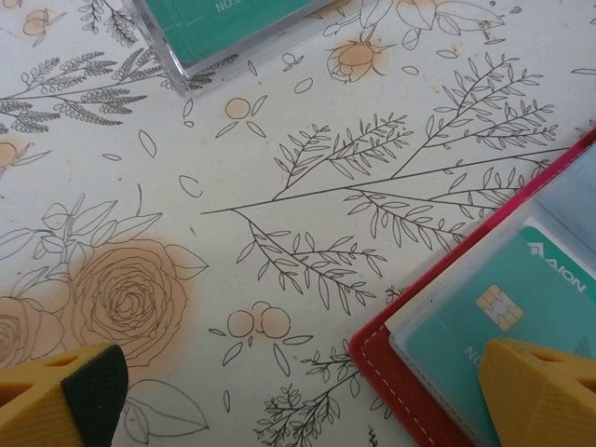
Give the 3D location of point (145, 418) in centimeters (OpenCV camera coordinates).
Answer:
(-4.3, 5.6, 10.5)

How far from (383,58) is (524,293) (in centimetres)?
9.5

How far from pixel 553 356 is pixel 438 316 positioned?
0.028m

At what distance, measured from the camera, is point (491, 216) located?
116mm

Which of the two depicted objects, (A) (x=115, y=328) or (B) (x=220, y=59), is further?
(B) (x=220, y=59)

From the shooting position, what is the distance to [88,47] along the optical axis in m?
0.149

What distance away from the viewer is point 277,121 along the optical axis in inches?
5.20

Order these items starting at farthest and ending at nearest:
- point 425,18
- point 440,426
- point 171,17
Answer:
1. point 425,18
2. point 171,17
3. point 440,426

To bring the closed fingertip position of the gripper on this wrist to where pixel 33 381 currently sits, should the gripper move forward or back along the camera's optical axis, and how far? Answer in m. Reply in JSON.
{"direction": "back", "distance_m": 0.023}

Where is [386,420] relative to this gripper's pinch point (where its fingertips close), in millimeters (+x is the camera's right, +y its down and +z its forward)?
(24, 20, 7)

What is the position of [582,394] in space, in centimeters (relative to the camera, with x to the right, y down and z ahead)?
(5.0, 3.0, 6.3)

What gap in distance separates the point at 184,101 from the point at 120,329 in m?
0.084

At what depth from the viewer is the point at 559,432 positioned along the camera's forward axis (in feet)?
0.219

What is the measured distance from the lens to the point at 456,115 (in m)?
0.128

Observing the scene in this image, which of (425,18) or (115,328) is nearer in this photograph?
(115,328)

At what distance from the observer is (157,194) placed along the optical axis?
12.7 centimetres

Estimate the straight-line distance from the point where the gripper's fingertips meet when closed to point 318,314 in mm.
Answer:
20

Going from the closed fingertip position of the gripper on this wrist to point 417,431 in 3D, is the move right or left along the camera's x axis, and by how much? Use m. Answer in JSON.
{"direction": "right", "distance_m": 0.032}

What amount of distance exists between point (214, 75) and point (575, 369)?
5.46 inches

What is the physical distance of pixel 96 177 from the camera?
130mm

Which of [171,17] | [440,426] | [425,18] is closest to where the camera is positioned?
[440,426]

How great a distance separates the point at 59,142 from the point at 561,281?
6.79 inches

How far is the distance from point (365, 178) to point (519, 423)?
0.078 meters

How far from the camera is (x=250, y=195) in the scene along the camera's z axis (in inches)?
4.89

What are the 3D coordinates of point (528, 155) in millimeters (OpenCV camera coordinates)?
(79, -23, 122)

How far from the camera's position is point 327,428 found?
10.1 cm

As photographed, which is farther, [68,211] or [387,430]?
[68,211]
